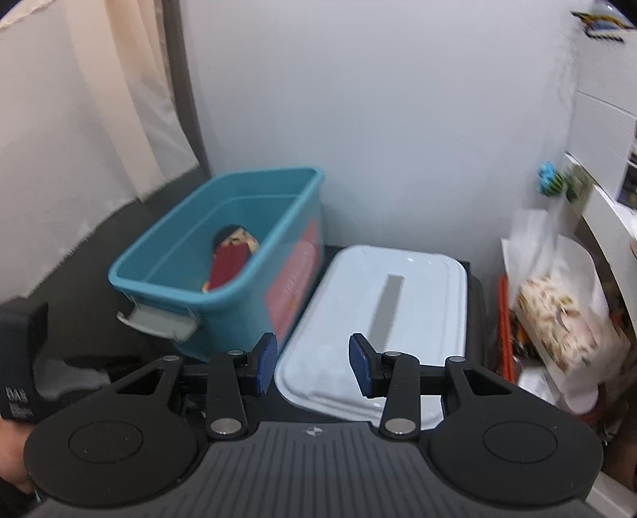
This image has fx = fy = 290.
So how far away from us is the surface at 225,183 in this picture?
=> 0.464 meters
Point to a curtain, then give the depth in m.
=> 80,119, 0.252 meters
Can you see the teal storage bin?
=> yes
what is distance of the surface at 351,75 to the camera
=> 0.353 meters
